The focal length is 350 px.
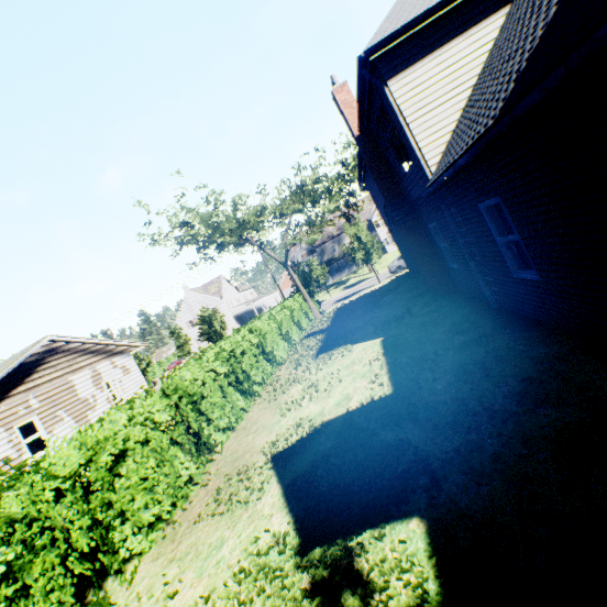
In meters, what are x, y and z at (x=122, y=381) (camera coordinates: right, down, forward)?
(-10.55, 4.52, 20.28)

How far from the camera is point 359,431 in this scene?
6.37 metres

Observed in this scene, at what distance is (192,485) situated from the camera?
8025 millimetres

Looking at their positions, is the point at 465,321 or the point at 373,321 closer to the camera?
the point at 465,321

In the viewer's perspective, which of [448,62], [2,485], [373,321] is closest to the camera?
[2,485]

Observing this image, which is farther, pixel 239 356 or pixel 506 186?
pixel 239 356

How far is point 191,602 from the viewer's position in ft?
14.6

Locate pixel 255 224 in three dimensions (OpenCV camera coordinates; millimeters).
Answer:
(-4448, -7262, 32395)

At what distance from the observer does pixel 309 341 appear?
59.9 ft

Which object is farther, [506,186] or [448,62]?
[448,62]

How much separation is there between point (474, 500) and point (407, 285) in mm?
15660

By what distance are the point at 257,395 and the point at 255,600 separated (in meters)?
8.54

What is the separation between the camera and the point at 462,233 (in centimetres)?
881

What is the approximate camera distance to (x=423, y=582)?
3179mm

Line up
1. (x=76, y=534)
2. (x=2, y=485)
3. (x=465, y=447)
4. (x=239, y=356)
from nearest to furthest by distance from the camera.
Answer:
1. (x=465, y=447)
2. (x=76, y=534)
3. (x=2, y=485)
4. (x=239, y=356)

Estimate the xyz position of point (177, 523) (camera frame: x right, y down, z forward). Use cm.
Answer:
(-239, 417, 663)

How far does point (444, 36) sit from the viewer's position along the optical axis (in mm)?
8250

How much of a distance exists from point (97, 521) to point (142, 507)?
2.44ft

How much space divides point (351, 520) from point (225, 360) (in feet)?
27.0

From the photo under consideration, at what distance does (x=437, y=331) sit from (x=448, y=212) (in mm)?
3032

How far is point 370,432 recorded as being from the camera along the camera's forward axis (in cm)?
633

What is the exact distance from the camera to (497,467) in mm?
4041

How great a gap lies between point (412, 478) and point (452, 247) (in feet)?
24.8
